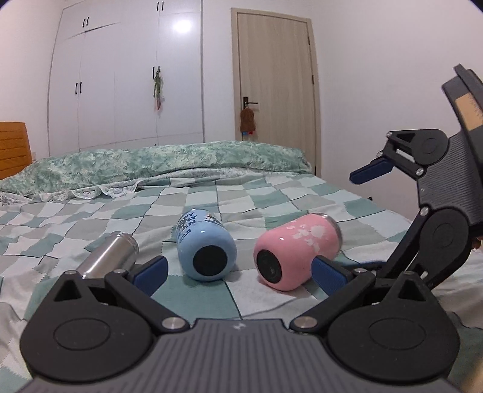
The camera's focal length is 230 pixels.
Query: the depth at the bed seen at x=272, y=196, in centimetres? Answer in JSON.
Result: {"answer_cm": 65.2}
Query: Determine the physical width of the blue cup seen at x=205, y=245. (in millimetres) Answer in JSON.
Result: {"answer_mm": 75}
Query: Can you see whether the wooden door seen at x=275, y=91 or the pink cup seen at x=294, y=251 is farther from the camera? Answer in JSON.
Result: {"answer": "wooden door"}
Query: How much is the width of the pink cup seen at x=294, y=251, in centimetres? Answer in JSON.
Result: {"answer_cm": 7.6}
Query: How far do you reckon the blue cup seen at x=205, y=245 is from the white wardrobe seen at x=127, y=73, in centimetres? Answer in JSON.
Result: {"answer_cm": 218.4}
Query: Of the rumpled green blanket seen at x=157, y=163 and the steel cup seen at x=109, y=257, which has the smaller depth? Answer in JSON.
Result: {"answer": "steel cup"}
